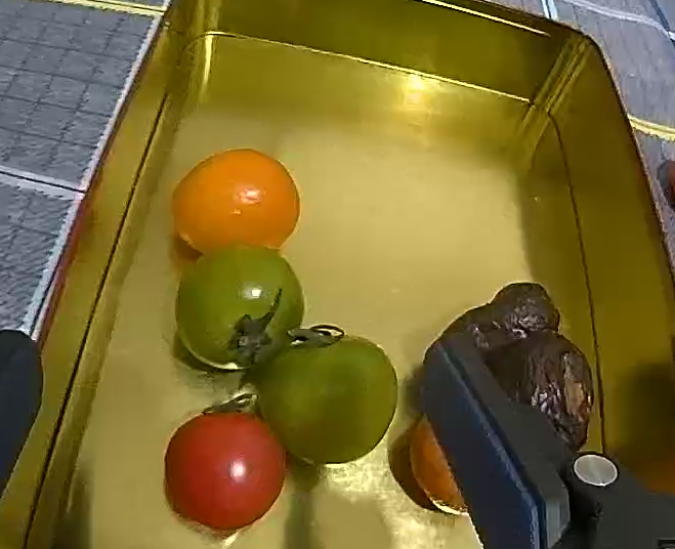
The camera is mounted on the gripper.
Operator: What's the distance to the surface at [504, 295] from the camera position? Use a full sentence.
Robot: The range from the camera to the surface at [504, 295] is 7.3 inches.
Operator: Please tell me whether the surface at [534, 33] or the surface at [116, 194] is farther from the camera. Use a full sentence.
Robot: In terms of distance to the camera, between the surface at [534, 33] and the surface at [116, 194] the larger belongs to the surface at [534, 33].
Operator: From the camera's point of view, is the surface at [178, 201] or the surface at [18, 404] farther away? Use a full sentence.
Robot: Of the surface at [18, 404] and the surface at [178, 201], the more remote from the camera is the surface at [178, 201].
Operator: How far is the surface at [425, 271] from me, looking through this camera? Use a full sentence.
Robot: In camera coordinates, the surface at [425, 271] has a depth of 8.8 inches.
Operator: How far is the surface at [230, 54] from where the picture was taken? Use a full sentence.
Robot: The surface at [230, 54] is at a depth of 10.0 inches.
